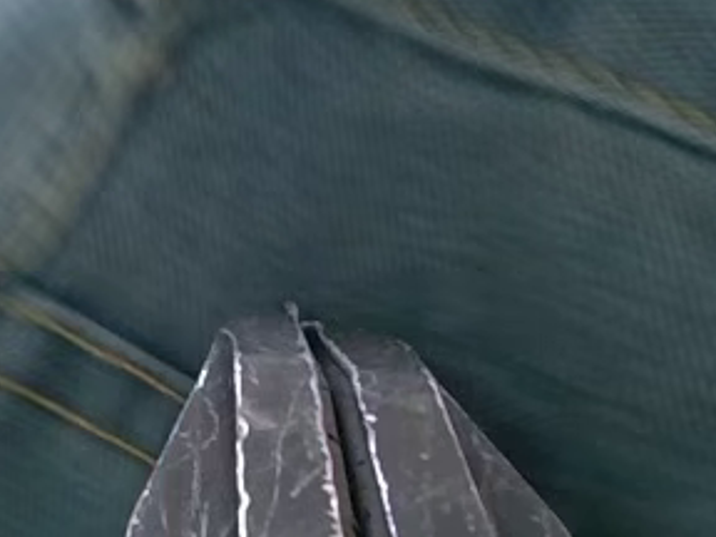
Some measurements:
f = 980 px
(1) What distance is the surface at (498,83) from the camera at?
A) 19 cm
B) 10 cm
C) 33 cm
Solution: B
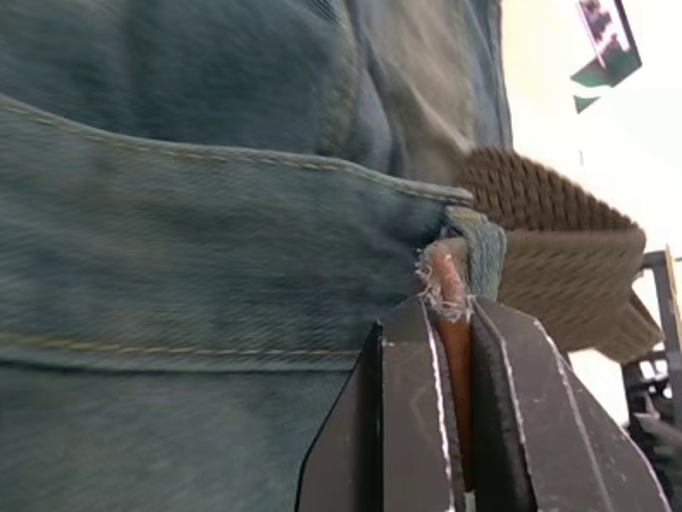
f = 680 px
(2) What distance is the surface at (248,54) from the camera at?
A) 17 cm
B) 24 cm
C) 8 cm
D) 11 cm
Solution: A
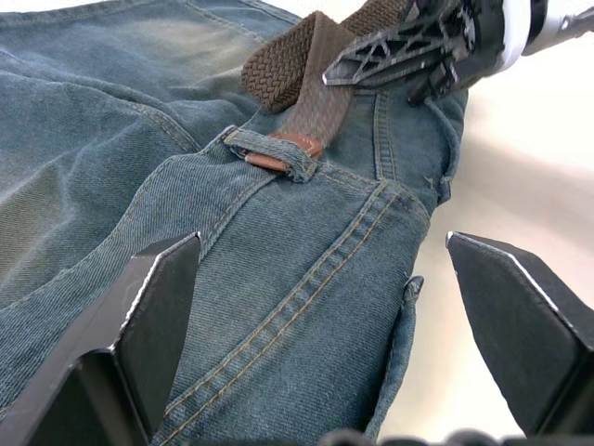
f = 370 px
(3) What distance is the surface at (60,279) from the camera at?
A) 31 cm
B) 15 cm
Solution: B
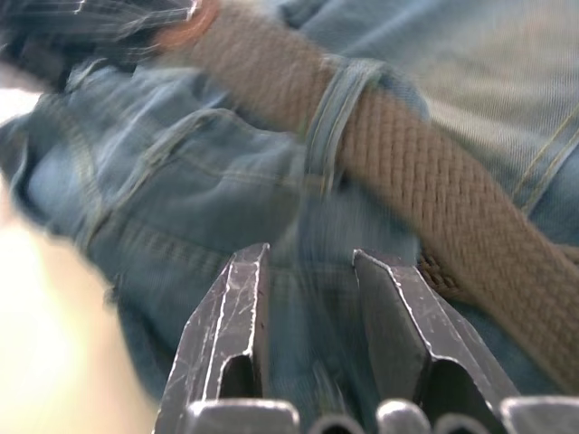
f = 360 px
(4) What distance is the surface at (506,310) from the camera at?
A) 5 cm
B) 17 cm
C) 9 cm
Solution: C
